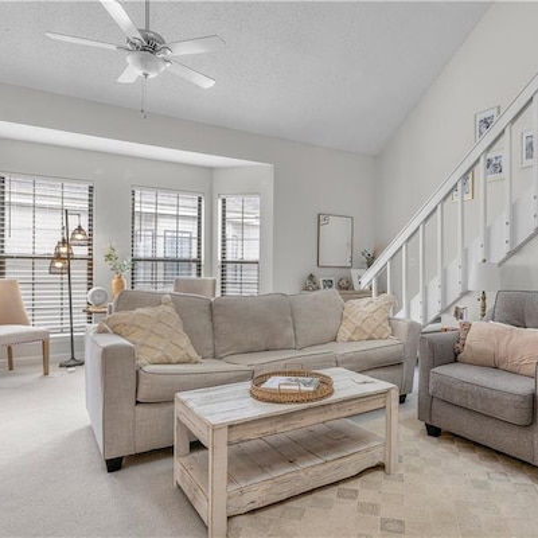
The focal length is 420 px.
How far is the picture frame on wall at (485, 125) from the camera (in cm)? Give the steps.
Edges: (499, 106), (474, 139)
Actual size: about 47.4 cm
Size in pixels = sqrt((499 - 474)^2 + (139 - 106)^2) = 41 px
Depth = focal length * actual size / size in pixels = 420 * 47.4 / 41 = 485.6 cm
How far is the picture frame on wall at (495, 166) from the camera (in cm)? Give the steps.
Edges: (495, 151), (495, 180)
Actual size: about 31.6 cm
Size in pixels = 180 - 151 = 29 px
Depth = focal length * actual size / size in pixels = 420 * 31.6 / 29 = 457.7 cm
